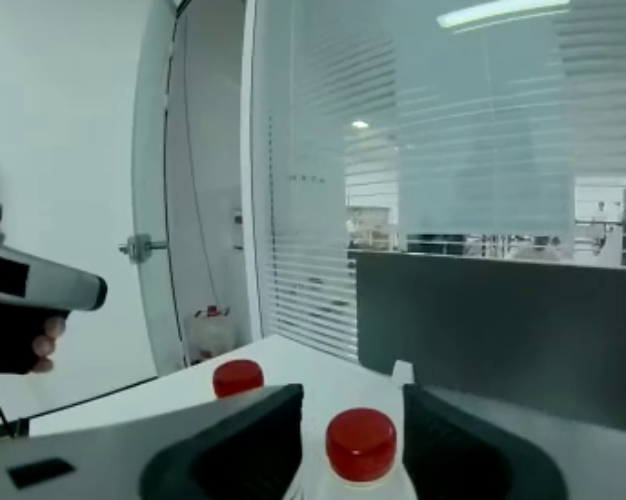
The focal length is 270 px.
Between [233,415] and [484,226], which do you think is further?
[484,226]

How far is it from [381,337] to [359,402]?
0.126m

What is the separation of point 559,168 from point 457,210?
0.184m

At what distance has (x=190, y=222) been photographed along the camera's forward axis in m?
1.822

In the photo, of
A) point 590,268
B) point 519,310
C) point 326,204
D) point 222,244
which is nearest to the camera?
point 590,268

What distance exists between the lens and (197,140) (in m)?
1.826

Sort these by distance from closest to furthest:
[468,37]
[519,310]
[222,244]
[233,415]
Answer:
[233,415]
[519,310]
[468,37]
[222,244]

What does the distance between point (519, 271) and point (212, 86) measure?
225.7 cm

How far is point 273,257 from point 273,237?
0.187ft

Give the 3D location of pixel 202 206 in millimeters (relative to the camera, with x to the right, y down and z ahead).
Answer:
(-774, -304, 1873)

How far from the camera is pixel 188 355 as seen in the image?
1626mm

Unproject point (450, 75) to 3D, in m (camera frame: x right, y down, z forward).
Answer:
(0.240, -0.319, 0.406)

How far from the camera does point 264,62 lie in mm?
726

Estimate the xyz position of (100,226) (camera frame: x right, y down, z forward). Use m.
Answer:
(-1.228, -0.135, 1.406)

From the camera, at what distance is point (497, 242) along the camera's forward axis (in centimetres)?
39.7

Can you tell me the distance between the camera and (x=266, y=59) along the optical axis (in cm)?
72.0

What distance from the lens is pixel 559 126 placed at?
30.1 centimetres

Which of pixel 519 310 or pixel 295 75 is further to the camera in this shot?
pixel 295 75

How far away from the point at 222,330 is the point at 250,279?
1143mm

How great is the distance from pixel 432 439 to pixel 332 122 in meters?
0.636

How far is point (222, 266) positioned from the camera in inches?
77.28

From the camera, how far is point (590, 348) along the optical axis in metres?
0.246

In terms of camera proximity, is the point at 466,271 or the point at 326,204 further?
the point at 326,204
